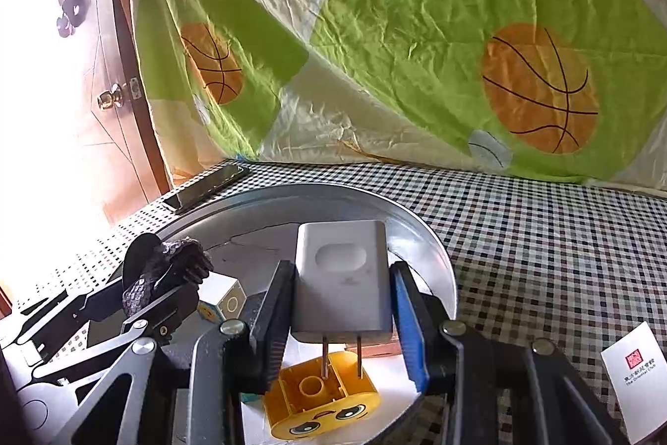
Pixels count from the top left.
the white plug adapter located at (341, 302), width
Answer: approximately 0.034 m
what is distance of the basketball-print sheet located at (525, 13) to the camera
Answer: approximately 0.248 m
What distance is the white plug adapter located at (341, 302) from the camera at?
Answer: approximately 0.102 m
